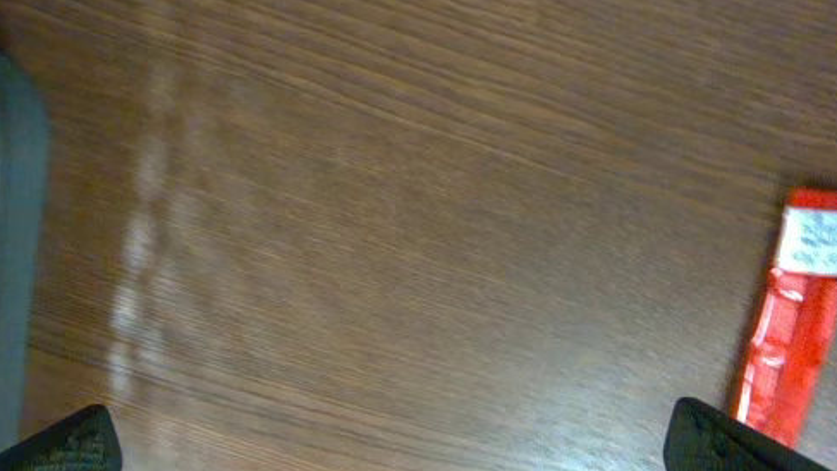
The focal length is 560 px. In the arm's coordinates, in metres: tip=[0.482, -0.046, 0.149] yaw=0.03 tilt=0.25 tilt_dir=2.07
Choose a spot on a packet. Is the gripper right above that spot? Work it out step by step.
Packet: pixel (806, 320)
Going straight down, the gripper lands at: (435, 230)
Offset right in the image ≈ 0.158 m
Offset up in the image ≈ -0.032 m
Image right, in the arm's axes = (cos(yaw), sin(yaw)) = (cos(0.03), sin(0.03)) = (1.000, 0.030)
Image up, in the arm's axes = (-sin(yaw), cos(yaw)) = (-0.030, 1.000)
Move = offset right · image right + offset up · image up = 0.158 · (1.000, 0.030) + (-0.032) · (-0.030, 1.000) = (0.159, -0.027) m
Goal = tip + move = (0.482, -0.046) + (0.159, -0.027) = (0.641, -0.073) m
Distance to move = √(0.159² + (-0.027)²) = 0.161 m
Lined up (within 0.02 m)? 0.161 ≥ 0.02, so no
